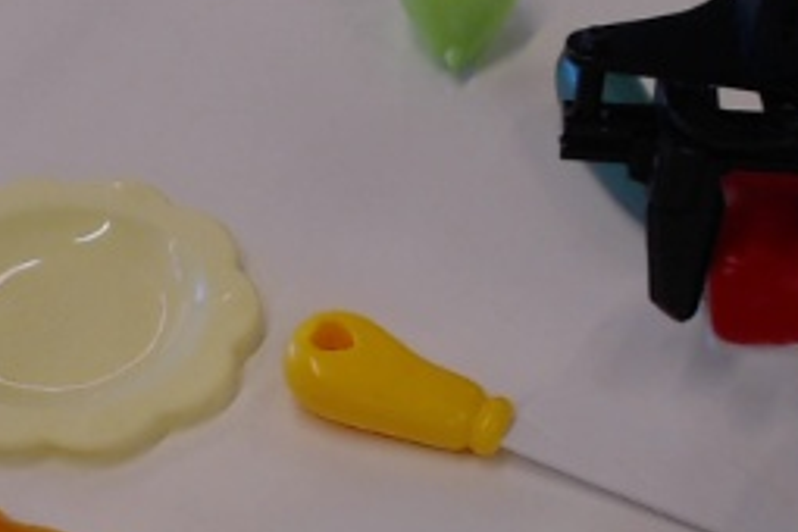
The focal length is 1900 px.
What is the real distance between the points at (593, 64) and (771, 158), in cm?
4.8
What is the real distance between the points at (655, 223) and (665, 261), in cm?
1.2
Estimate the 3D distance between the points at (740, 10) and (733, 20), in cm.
0.3
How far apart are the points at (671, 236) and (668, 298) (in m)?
0.02
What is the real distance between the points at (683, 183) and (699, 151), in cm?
0.9
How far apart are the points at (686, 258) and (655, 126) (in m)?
0.04
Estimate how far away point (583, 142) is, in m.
0.43
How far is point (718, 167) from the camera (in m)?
0.42
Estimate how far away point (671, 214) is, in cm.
42.8
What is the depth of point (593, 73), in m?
0.42
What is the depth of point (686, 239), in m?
0.43
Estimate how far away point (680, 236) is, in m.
0.43
